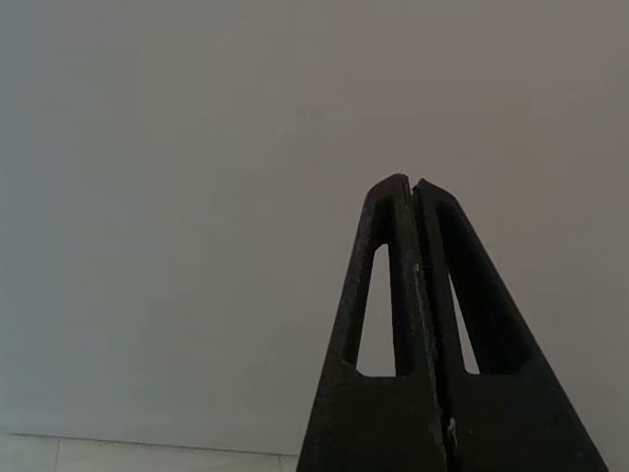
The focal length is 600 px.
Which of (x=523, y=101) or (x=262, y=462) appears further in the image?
(x=262, y=462)

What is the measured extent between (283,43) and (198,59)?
0.227ft

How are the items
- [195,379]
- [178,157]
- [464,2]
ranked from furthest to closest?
[195,379], [178,157], [464,2]

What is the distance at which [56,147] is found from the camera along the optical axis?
544 mm

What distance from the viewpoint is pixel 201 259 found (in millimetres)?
612

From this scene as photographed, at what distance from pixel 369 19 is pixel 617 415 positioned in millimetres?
565

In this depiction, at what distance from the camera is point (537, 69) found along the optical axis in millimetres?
432

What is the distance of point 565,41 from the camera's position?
16.35 inches

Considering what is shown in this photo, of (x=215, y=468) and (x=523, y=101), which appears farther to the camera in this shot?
(x=215, y=468)

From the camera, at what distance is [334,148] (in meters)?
0.503

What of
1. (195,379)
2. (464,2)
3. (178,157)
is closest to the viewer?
(464,2)

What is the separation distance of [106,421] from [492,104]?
67.6 cm

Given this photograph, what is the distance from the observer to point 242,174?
536 mm

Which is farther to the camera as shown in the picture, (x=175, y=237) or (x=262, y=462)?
(x=262, y=462)

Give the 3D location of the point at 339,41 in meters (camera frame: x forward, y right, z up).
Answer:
(0.442, 0.019, 0.145)

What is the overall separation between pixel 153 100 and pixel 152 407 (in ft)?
1.522

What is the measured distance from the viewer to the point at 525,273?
0.568 meters

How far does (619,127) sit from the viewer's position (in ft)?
1.485

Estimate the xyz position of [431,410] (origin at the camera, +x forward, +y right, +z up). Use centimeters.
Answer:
(7.8, 1.5, -2.3)

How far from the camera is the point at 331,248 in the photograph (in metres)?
0.579

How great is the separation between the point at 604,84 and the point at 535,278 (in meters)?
0.208

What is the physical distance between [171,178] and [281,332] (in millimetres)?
222

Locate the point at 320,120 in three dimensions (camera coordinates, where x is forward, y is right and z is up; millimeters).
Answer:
(489, 5, 95)
